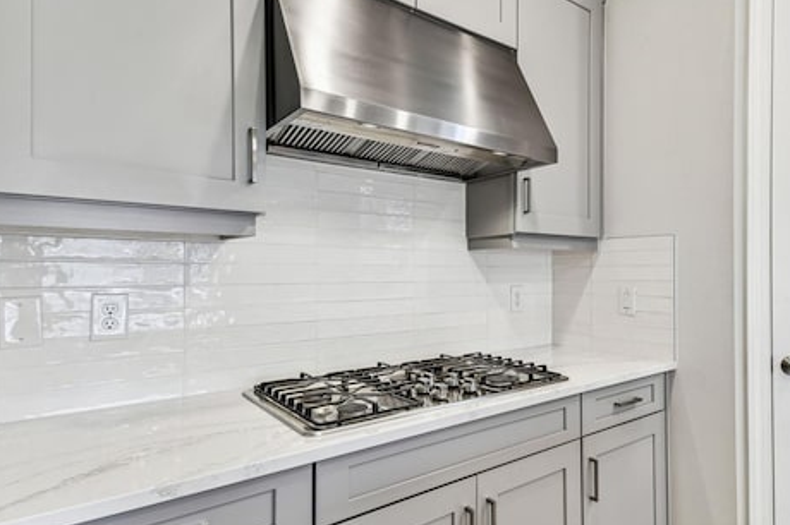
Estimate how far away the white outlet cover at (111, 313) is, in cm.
141.0
